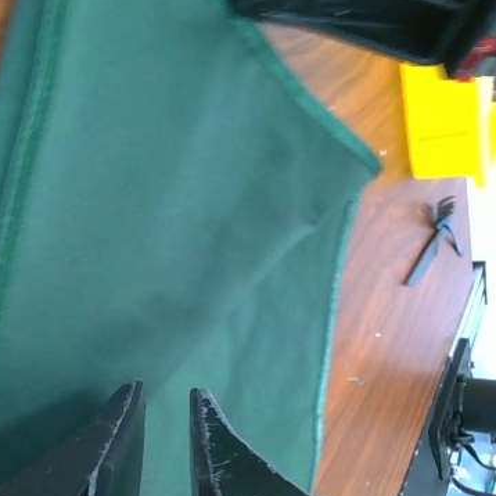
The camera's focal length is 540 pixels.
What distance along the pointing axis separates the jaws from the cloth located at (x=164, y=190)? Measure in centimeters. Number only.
7.8

